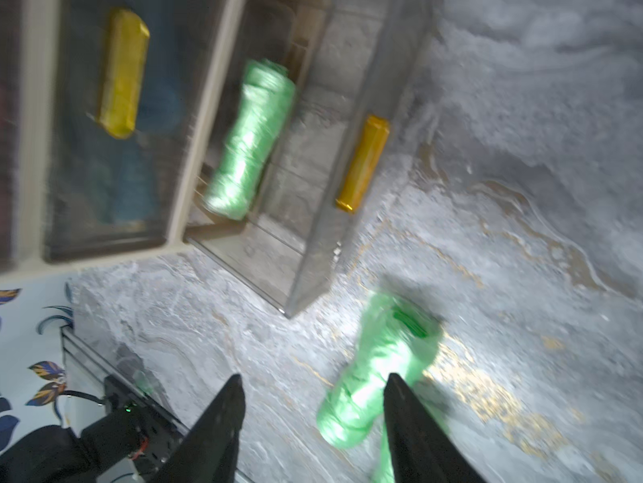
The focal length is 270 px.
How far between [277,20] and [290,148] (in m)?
0.10

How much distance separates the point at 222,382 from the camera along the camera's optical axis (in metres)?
0.32

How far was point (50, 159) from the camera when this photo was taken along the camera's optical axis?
0.379 ft

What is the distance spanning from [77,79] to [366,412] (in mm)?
235

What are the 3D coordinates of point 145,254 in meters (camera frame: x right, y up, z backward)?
(-0.117, -0.008, -0.177)

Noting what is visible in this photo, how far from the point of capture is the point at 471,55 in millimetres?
163

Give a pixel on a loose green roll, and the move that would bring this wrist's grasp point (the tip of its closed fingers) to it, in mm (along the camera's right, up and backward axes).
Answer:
(380,368), offset (40, -28, -82)

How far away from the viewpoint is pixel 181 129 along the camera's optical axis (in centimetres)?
15.9

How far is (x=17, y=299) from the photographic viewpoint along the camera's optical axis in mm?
490

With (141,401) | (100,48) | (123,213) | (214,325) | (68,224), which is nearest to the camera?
(100,48)

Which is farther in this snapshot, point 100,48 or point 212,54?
point 212,54

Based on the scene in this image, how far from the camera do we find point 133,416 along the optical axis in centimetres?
40.2

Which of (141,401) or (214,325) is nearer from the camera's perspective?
(214,325)

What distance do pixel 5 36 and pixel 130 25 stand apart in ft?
0.13

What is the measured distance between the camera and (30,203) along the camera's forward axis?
117mm

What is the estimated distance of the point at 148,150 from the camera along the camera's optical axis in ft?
0.49

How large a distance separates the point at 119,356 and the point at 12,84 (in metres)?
0.47

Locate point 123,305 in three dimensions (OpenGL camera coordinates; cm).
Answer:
(-30.7, -9.3, -41.4)
